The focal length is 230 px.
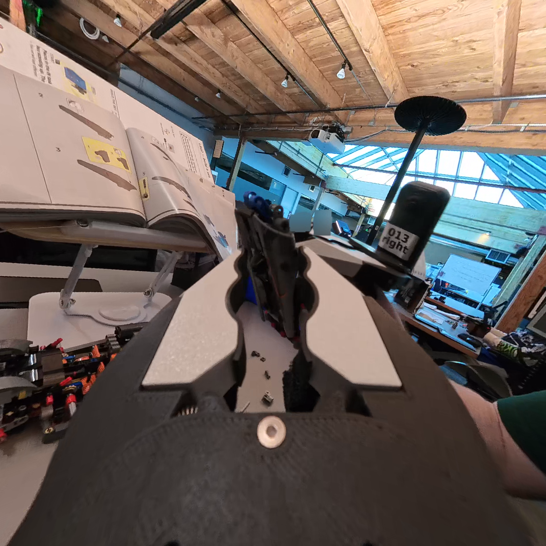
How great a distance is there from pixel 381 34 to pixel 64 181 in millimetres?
4024

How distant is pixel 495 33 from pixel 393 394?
3.623m

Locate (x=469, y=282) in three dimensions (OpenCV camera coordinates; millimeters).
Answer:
(3947, 191, 4591)

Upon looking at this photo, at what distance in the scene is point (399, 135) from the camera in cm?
409.7

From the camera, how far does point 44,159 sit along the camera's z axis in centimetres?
25.0

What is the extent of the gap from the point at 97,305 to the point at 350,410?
48.3 cm

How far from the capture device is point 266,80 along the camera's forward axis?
4.492m

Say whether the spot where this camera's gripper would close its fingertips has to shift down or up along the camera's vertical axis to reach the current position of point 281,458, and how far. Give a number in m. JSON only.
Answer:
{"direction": "down", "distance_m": 0.052}

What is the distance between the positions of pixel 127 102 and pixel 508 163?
6.150 metres

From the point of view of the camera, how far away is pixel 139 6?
3.835m

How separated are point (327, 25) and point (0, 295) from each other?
168.59 inches

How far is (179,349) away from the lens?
7.2 cm

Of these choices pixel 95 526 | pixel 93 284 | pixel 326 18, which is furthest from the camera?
pixel 326 18

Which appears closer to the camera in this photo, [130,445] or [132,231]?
[130,445]

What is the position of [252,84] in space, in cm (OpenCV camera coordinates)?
(-44.4, -399.9, 486.2)

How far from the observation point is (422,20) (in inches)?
97.63

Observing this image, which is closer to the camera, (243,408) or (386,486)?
(386,486)

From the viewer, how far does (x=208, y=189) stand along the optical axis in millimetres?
523

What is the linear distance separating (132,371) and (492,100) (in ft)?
13.452

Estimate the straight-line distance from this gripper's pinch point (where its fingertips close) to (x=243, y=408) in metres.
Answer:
0.269

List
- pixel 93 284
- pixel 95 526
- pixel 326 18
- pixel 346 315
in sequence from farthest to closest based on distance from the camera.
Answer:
pixel 326 18
pixel 93 284
pixel 346 315
pixel 95 526

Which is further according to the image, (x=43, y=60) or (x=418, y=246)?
(x=43, y=60)

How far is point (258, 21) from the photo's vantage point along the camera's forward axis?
2.965 meters

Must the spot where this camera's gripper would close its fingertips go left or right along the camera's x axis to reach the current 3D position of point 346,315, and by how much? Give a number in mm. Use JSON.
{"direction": "right", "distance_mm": 27}

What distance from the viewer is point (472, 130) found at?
3.351 metres

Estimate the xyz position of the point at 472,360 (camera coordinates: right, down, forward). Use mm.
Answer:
(1348, 594, 1550)

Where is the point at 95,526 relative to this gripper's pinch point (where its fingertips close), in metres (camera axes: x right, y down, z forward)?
(-0.029, 0.057, -0.114)
